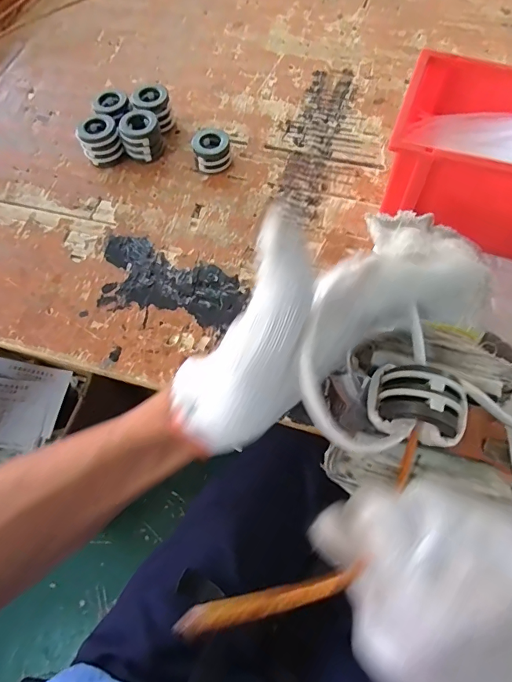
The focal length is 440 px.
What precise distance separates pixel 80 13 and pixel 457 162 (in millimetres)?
660

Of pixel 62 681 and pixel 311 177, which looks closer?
pixel 62 681

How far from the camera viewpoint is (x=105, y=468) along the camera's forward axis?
25.3 centimetres

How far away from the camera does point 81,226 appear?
52.0 centimetres

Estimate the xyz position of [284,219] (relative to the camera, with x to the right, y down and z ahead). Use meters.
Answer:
(0.034, -0.142, 0.511)

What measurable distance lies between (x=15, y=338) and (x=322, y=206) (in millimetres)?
374

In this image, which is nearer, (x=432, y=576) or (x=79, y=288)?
(x=432, y=576)

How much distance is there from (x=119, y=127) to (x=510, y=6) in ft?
2.151

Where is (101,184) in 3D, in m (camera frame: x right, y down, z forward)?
(-0.193, -0.196, 0.548)

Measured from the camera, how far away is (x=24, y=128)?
1.962 ft

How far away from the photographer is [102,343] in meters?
0.452

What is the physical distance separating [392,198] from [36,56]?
0.603m

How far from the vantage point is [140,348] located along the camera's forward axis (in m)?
0.451

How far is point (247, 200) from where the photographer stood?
0.526m

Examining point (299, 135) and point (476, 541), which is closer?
point (476, 541)

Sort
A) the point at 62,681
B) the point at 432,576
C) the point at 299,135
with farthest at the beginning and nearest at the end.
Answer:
the point at 299,135 → the point at 62,681 → the point at 432,576

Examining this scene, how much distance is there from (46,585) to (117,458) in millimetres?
1034

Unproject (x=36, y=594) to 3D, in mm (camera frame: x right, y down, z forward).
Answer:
(-523, 605, 1044)

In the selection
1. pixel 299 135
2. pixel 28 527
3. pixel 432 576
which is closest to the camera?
pixel 432 576

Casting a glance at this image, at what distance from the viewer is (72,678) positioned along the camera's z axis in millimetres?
430

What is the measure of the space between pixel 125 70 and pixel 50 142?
171mm

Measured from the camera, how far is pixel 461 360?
29.1 centimetres

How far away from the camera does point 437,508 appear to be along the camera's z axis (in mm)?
207
